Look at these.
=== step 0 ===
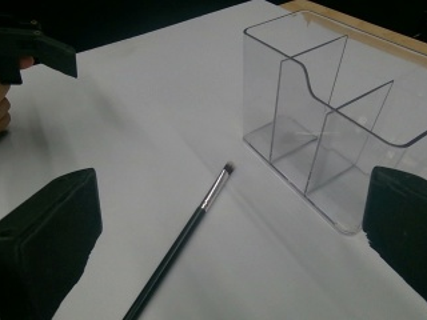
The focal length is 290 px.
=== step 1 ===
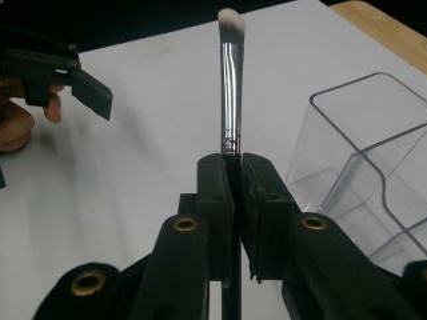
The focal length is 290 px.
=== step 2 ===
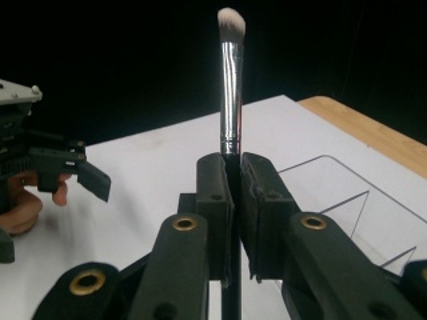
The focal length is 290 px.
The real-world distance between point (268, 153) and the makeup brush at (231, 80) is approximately 13 in.
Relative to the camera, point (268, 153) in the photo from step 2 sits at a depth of 16 in.
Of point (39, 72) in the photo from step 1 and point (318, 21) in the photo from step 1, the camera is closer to point (39, 72) in the photo from step 1.
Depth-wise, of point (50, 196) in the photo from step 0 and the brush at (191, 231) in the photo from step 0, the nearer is point (50, 196) in the photo from step 0.
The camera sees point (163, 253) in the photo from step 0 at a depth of 8 in.
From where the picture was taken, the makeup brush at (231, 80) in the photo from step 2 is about 4 in away.
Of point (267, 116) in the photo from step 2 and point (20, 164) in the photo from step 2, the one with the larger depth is point (267, 116) in the photo from step 2.
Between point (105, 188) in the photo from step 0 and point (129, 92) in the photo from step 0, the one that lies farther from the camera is point (129, 92) in the photo from step 0.
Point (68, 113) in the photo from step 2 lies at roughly 36 in from the camera.
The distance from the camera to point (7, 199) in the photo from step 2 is 11 in.
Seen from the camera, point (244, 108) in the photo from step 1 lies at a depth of 12 in.
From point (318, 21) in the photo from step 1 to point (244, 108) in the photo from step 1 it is 8 in.
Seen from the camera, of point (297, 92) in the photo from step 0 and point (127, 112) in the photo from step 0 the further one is point (127, 112) in the photo from step 0.
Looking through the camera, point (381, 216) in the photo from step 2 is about 8 in away.
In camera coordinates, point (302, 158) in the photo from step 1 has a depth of 8 in.
